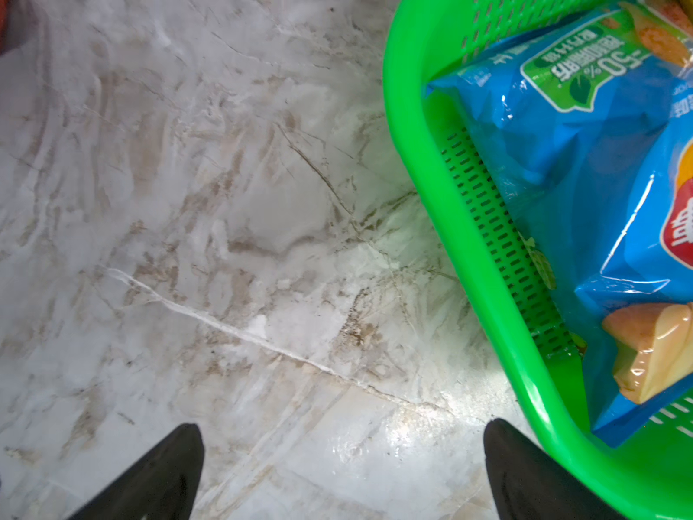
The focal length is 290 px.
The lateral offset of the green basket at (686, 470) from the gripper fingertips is 0.161 m right.
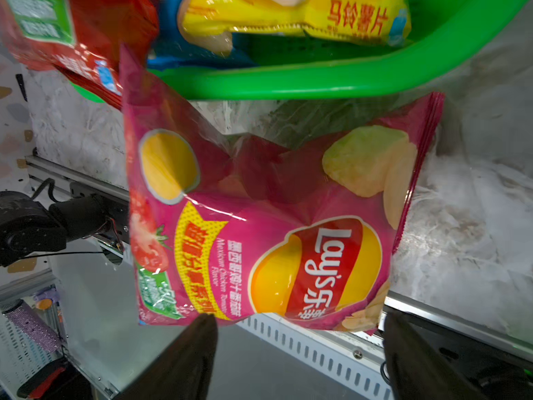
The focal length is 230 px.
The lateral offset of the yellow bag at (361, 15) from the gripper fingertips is 0.037 m right.
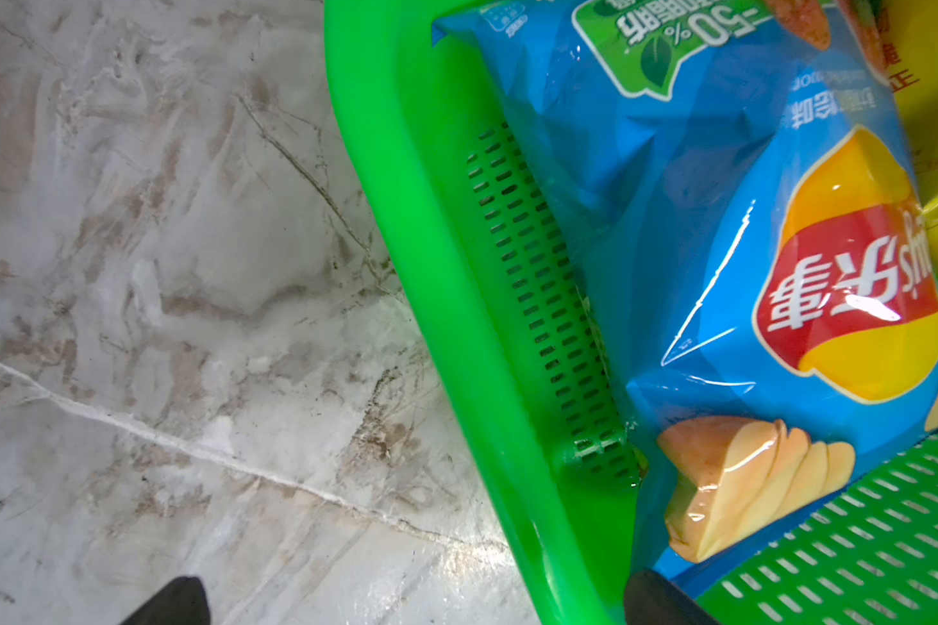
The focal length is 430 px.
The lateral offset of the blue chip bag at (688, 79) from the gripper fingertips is 0.074 m right.
